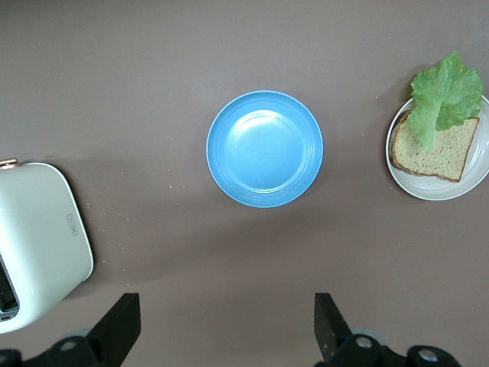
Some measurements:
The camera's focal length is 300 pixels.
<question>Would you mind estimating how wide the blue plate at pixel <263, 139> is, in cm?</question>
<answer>19.8</answer>
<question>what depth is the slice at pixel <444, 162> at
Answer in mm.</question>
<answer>511</answer>
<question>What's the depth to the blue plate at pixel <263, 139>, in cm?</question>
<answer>51.5</answer>
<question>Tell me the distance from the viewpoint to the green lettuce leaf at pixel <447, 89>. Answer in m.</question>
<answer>0.476</answer>
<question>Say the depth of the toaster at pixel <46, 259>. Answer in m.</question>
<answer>0.429</answer>
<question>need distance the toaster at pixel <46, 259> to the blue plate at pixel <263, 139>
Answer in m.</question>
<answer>0.383</answer>
